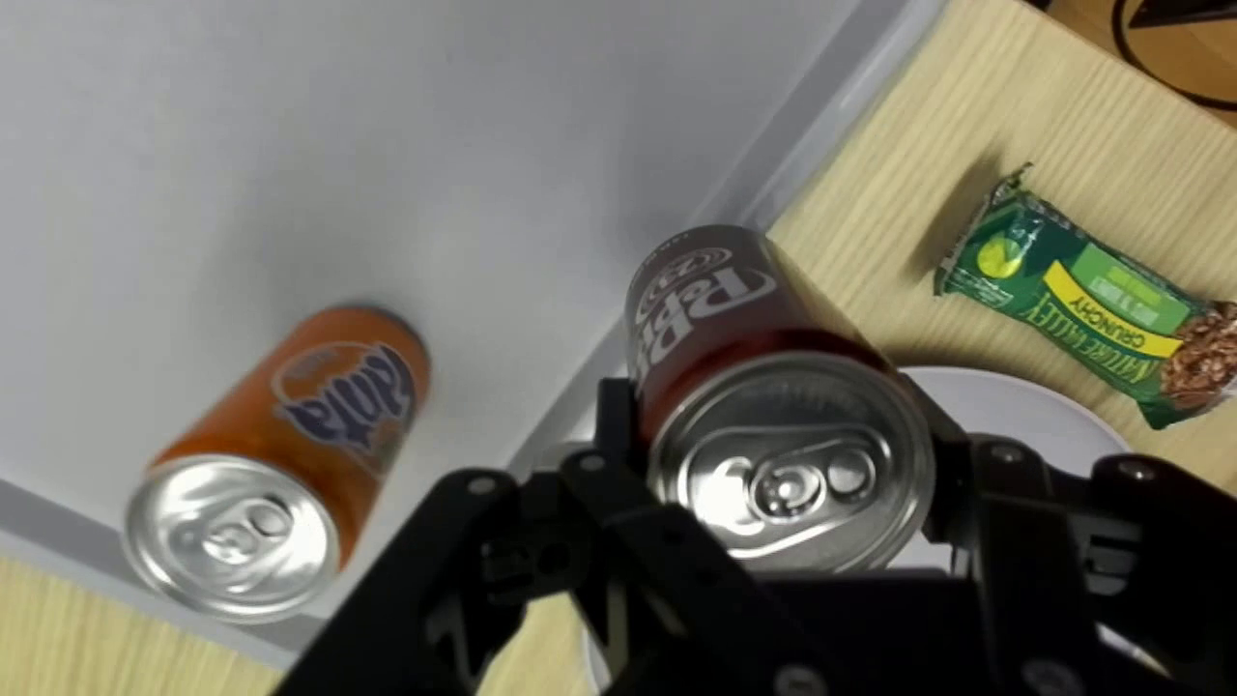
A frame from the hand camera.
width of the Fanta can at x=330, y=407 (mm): 55
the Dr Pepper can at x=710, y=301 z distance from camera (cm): 16.0
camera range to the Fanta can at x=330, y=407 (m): 0.203
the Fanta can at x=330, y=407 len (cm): 11.4
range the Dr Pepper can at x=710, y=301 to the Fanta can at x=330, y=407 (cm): 11.6
